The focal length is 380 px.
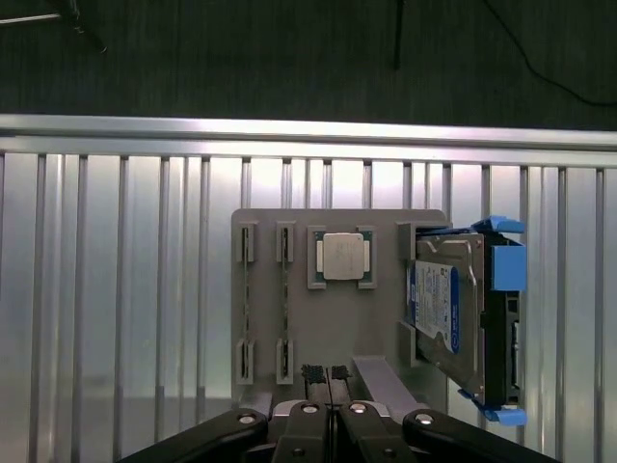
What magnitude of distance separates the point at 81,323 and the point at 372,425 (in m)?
0.359

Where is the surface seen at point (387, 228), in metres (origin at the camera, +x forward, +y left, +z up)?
(0.369, -0.077, 0.008)

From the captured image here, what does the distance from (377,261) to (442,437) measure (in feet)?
0.902

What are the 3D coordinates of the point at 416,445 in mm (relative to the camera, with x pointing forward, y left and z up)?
(99, -29, -55)

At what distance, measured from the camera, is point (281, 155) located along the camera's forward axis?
0.374 metres

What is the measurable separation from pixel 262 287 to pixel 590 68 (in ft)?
4.937

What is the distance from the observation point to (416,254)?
333 millimetres

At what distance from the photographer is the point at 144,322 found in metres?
0.367

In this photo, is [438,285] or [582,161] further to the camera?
[582,161]

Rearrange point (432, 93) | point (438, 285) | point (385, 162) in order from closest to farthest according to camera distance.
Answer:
point (438, 285) → point (385, 162) → point (432, 93)

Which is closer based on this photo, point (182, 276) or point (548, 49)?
point (182, 276)

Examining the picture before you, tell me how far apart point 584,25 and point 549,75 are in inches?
8.90

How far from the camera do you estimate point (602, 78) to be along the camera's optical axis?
4.219ft

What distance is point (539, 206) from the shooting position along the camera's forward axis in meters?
0.382

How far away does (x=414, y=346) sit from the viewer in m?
0.329

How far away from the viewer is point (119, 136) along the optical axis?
37.3 cm

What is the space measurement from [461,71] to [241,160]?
1160 millimetres

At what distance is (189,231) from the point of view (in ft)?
1.215

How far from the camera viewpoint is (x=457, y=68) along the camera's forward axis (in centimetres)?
126.0

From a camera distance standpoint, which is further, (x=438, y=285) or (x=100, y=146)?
(x=100, y=146)

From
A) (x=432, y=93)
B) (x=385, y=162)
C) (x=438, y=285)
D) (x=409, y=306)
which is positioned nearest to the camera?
(x=438, y=285)

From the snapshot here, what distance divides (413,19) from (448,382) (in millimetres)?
1259

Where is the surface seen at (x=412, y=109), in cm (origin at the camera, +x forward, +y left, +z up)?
(124.5, -34.4, 41.6)
